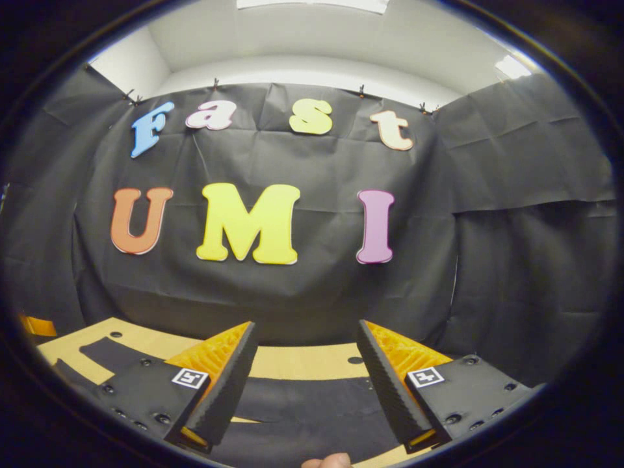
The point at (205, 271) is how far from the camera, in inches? Around 23.5 inches.
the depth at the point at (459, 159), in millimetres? Around 693 millimetres.
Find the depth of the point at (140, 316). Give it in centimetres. Around 52.0 centimetres.
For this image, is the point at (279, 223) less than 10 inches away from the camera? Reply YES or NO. NO.
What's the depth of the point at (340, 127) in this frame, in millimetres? Around 752 millimetres.
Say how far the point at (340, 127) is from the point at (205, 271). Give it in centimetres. Around 80.3 centimetres.
